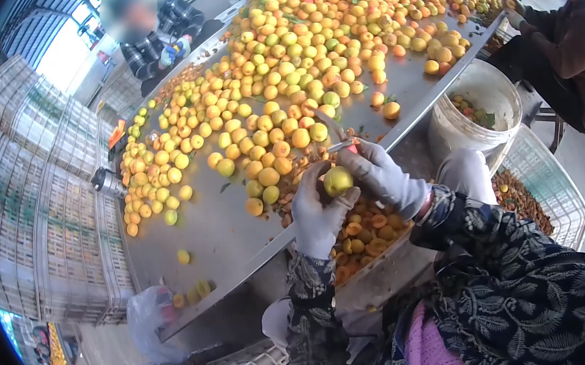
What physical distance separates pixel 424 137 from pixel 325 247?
2.711 ft

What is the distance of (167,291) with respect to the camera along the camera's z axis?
0.537m

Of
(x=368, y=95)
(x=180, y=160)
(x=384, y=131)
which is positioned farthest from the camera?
(x=180, y=160)

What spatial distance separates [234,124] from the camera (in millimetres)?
618

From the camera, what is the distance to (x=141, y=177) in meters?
0.667

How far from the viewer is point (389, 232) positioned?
1.832 feet

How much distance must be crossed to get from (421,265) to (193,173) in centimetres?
86.2

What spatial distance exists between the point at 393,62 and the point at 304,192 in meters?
0.564

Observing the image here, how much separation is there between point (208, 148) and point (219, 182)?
0.161 meters

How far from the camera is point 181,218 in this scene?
625 mm

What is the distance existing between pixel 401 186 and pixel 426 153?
731mm

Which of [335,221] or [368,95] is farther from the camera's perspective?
[368,95]

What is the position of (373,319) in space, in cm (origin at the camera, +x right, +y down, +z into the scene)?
(16.7, 29.7, 39.5)

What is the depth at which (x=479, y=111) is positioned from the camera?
2.047 ft

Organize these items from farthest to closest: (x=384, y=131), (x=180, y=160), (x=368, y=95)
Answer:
1. (x=180, y=160)
2. (x=368, y=95)
3. (x=384, y=131)

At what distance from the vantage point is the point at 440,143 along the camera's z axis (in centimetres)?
65.2

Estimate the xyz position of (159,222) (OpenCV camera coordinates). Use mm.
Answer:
(-451, 138, 655)

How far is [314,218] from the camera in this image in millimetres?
292

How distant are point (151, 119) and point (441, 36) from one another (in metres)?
1.287

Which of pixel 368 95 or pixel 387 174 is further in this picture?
pixel 368 95

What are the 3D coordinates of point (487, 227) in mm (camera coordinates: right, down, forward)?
(285, 72, 234)

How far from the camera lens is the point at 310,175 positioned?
1.035ft
